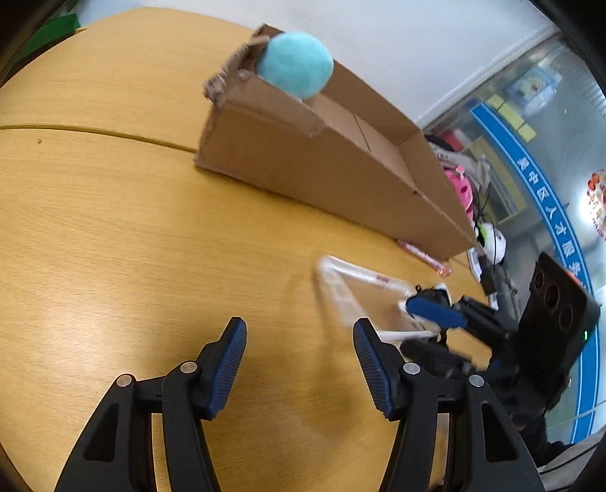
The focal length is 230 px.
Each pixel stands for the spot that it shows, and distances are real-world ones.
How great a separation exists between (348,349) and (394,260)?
5.48 inches

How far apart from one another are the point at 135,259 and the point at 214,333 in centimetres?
6.5

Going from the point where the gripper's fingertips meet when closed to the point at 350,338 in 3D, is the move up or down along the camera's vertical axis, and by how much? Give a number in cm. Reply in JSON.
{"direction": "down", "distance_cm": 2.8}

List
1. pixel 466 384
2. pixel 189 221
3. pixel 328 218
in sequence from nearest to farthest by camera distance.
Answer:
pixel 466 384, pixel 189 221, pixel 328 218

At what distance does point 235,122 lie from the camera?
0.119m

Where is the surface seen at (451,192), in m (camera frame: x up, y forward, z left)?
(0.141, 0.385, -0.310)

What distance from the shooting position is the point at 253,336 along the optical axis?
138 millimetres

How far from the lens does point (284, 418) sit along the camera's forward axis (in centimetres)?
12.3

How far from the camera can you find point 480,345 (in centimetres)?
38.1

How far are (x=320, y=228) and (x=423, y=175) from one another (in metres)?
0.390

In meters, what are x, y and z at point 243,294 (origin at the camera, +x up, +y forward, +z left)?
(-0.021, 0.145, 0.036)

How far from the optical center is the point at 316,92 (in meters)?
0.236

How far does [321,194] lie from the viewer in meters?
0.193

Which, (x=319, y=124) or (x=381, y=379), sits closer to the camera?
(x=381, y=379)

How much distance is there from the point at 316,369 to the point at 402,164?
1.636ft

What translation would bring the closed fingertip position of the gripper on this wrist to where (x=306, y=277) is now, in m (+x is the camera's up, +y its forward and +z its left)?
(0.022, 0.049, -0.006)

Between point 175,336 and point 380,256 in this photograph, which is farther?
point 380,256

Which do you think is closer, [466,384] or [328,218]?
[466,384]

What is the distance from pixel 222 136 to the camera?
0.129 meters

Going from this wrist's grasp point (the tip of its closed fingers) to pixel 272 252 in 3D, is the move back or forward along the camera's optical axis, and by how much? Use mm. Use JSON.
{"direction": "forward", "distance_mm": 41}

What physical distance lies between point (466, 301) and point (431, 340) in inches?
1.99

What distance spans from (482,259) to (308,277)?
701 mm

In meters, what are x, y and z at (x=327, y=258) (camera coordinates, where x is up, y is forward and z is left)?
(0.003, 0.197, -0.024)

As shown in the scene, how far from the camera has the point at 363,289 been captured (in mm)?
209

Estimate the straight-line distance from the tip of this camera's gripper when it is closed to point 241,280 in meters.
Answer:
0.047

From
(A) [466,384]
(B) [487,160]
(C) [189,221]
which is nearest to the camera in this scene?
(A) [466,384]

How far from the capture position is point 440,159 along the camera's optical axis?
610 millimetres
